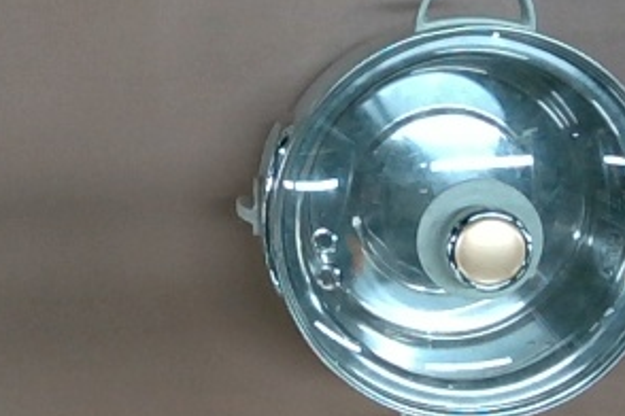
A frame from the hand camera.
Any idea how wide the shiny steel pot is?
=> 24.0 cm
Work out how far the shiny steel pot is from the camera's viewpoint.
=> 45.1 cm
